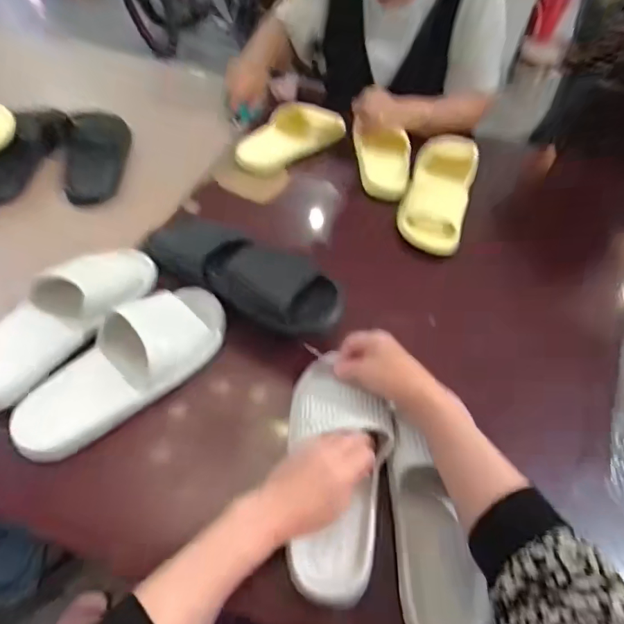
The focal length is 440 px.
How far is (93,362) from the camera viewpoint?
1.692ft

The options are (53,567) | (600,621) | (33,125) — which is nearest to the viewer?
(600,621)

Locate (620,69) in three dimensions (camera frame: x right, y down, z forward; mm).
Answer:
(542, -426, 769)

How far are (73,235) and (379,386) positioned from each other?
59.2 centimetres

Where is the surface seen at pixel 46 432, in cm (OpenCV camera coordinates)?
(-28.9, 13.2, 47.9)

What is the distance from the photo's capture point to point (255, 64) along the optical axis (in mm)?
1017

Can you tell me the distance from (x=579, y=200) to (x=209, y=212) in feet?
2.51

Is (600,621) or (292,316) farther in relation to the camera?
(292,316)

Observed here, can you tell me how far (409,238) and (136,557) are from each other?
23.43 inches

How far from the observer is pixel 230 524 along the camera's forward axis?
0.40m

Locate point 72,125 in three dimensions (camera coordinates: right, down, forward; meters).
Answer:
(-0.457, -0.357, 0.840)

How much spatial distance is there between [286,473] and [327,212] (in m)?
0.52

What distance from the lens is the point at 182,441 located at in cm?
56.9

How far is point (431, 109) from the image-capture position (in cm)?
88.6

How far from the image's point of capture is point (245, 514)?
0.40 m

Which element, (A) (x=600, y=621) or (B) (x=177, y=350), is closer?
(A) (x=600, y=621)

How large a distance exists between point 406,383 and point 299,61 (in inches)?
35.19

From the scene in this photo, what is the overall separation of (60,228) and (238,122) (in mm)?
429

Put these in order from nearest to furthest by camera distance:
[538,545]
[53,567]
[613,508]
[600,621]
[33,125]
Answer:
[600,621], [538,545], [613,508], [33,125], [53,567]

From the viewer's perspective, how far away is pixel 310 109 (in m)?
0.92

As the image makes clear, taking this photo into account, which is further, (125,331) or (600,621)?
(125,331)

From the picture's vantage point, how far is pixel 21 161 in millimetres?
778

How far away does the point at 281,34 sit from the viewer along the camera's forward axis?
1.00 metres
